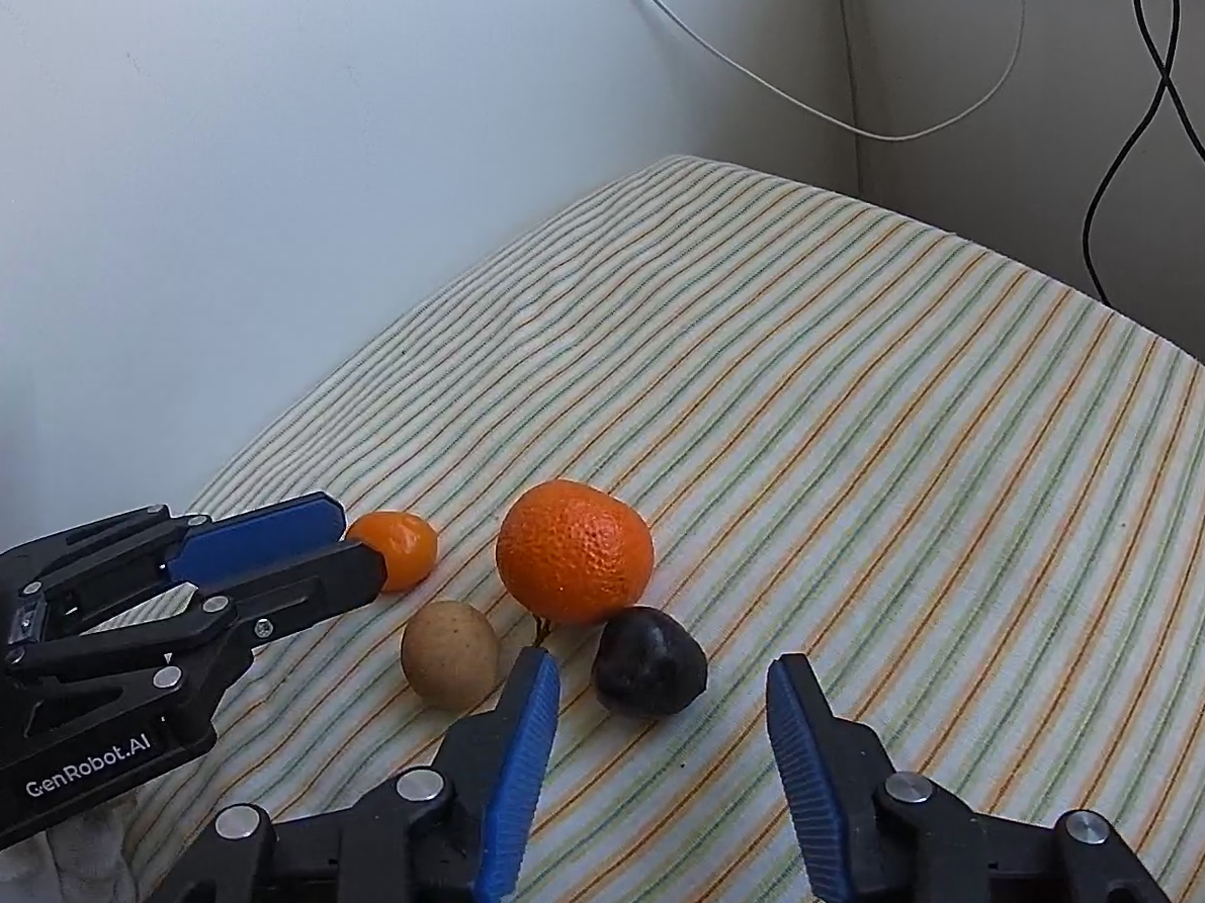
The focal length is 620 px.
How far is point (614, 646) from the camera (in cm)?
12.5
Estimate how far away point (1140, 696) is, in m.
0.100
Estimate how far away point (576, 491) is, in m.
0.135
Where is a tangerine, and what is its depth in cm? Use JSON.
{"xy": [576, 553], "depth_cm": 12.9}
